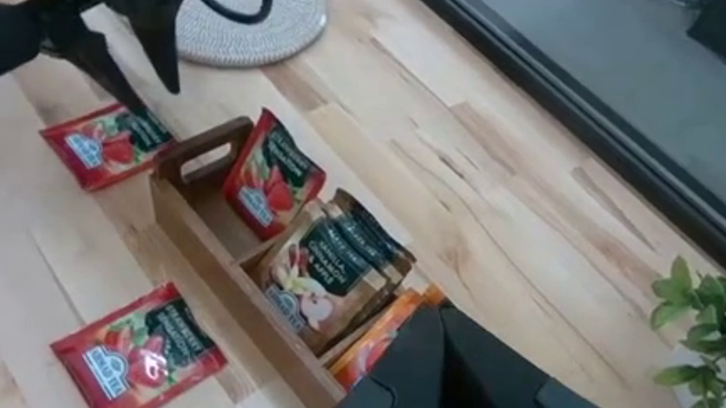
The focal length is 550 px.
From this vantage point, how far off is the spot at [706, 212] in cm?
48.0 centimetres
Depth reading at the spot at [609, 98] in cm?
210.2 centimetres
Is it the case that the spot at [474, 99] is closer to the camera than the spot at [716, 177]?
yes
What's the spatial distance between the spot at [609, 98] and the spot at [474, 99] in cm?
181.1 centimetres
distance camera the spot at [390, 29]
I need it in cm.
57.3 centimetres
